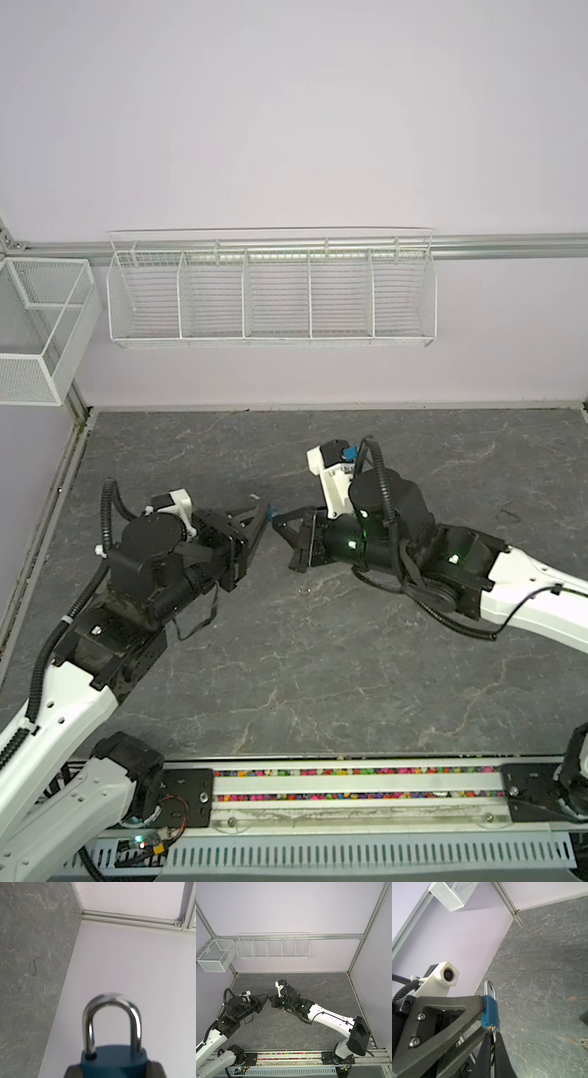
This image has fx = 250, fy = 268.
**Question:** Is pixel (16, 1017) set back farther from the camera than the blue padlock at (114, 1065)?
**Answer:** yes

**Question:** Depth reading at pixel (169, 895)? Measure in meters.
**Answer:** 0.78m

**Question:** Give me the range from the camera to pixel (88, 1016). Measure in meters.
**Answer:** 0.10m

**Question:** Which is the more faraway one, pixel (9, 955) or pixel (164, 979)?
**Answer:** pixel (164, 979)

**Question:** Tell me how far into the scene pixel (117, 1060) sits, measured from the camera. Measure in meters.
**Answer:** 0.10m

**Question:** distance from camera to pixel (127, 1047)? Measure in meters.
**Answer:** 0.10m

